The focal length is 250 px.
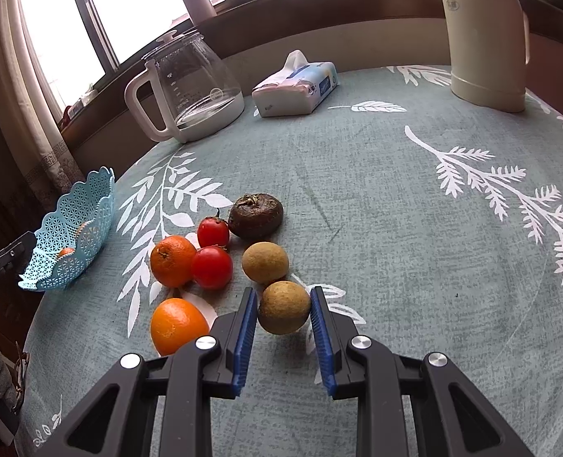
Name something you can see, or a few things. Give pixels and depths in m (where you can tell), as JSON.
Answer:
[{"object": "round tan fruit", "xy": [285, 308], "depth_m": 0.113}, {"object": "basket", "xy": [79, 222]}]

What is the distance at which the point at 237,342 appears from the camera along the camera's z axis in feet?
0.265

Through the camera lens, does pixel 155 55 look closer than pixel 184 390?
No

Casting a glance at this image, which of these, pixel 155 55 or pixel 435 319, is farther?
pixel 155 55

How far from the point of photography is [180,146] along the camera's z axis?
0.431 metres

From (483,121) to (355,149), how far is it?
0.167 meters

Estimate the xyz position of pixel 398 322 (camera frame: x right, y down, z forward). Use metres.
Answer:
(0.061, 0.049, 0.116)

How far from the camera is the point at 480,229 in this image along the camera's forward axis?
0.425ft

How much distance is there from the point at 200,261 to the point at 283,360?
3.33 inches

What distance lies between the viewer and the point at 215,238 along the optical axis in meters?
0.185

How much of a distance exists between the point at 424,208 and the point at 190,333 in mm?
171

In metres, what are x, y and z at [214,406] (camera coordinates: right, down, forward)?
(-0.038, 0.099, 0.113)

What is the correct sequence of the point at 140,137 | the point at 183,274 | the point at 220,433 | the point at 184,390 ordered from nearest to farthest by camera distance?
the point at 184,390
the point at 220,433
the point at 183,274
the point at 140,137

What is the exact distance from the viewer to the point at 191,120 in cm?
40.3

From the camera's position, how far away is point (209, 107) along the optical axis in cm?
39.9

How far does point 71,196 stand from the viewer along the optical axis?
0.319 metres

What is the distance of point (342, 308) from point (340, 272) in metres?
0.024

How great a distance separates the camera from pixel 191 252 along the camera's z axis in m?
0.179
